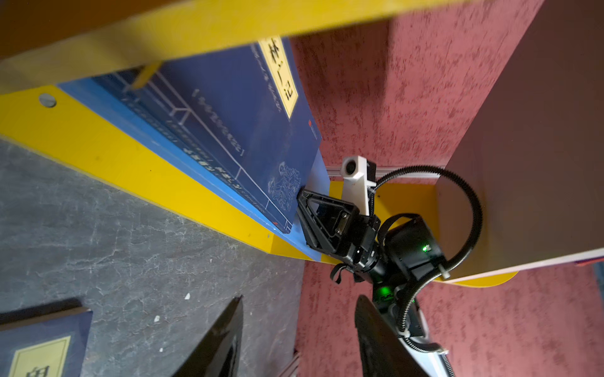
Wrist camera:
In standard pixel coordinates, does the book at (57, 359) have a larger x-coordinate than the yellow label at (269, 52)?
no

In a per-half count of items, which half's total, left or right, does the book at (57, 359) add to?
left

